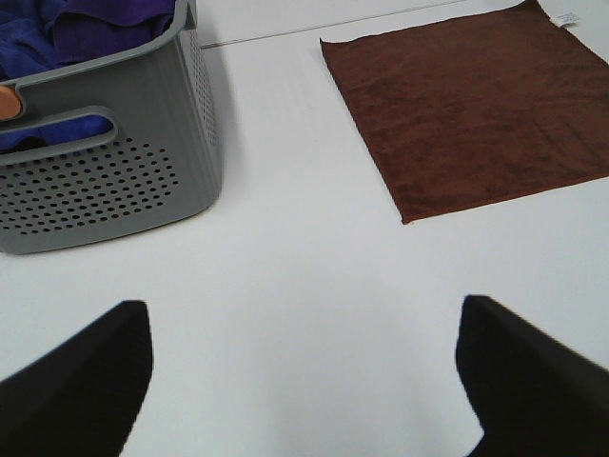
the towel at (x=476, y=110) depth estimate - 55.0 centimetres.
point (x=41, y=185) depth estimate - 39.1 centimetres.
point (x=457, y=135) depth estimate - 52.6 centimetres.
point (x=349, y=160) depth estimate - 51.9 centimetres.
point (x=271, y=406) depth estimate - 35.5 centimetres.
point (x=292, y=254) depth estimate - 44.3 centimetres.
